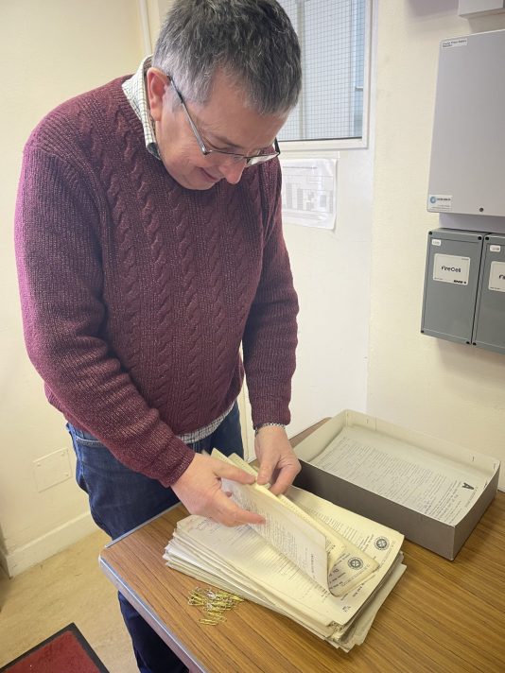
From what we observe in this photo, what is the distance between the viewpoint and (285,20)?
0.69 meters

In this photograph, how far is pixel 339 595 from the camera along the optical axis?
79 centimetres

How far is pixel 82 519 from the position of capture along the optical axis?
214 centimetres

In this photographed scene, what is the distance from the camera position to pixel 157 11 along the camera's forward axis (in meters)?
1.81

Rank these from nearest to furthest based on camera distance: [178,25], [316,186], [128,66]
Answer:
[178,25], [316,186], [128,66]

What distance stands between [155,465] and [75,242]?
38cm

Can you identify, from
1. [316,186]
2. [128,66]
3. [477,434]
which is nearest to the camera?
[477,434]

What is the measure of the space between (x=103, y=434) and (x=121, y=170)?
43 centimetres

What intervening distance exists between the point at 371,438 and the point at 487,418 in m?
0.26

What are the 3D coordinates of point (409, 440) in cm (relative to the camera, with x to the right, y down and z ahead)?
(36, 24, 117)

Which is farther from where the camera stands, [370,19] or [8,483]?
[8,483]

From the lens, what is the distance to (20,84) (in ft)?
5.35

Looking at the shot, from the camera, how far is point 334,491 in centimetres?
104

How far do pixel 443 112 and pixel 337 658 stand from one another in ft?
3.16

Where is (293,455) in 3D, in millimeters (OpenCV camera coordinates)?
(83, 239, 1040)

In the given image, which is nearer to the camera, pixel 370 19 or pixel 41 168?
pixel 41 168

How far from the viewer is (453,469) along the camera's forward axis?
43.0 inches

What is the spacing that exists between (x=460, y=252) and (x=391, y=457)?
466 millimetres

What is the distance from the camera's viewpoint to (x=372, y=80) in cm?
134

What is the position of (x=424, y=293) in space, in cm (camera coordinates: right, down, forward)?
(39, -10, 116)

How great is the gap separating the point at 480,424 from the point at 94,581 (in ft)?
5.05

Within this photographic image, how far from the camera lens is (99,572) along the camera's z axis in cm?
200

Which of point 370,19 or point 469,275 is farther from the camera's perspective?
point 370,19
